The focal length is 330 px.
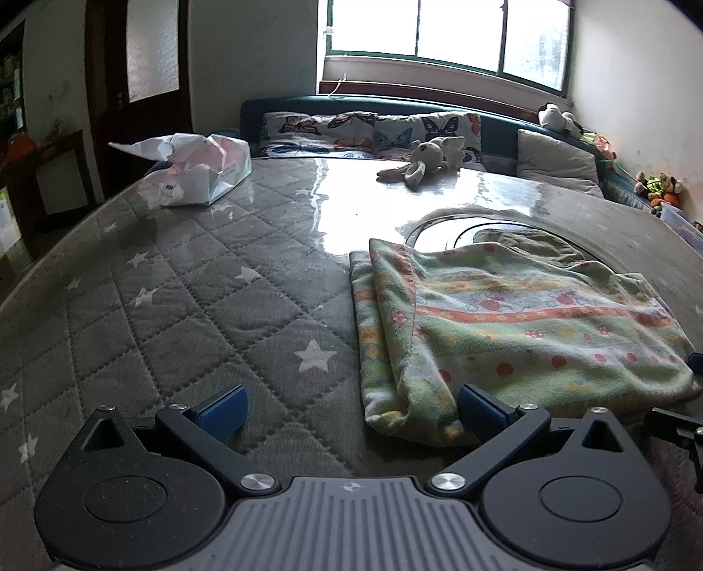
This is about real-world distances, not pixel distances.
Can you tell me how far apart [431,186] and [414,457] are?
389mm

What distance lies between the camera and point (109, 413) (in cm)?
7.6

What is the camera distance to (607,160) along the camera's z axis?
1.527 meters

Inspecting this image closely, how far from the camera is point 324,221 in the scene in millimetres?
320

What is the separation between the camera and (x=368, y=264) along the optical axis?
0.244m

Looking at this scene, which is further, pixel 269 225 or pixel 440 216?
pixel 440 216

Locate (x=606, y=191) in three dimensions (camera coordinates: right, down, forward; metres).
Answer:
(1.630, -0.759, 1.539)

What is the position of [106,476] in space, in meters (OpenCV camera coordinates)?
(-0.055, 0.037, 0.049)

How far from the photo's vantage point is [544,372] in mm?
153

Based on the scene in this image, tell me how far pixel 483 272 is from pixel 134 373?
25.0 cm

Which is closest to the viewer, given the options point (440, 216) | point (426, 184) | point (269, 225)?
point (269, 225)

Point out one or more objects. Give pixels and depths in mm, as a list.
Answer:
- table (175, 307): 210 mm
- green fleece garment (505, 333): 176 mm
- tissue pack (197, 175): 328 mm
- plush rabbit (421, 162): 442 mm

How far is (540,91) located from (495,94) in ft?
1.490

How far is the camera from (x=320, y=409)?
15.7 cm

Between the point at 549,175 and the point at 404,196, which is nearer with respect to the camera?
the point at 404,196

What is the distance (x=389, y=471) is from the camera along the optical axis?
0.435 ft

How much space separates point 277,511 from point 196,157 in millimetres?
400

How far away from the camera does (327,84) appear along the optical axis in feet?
5.364
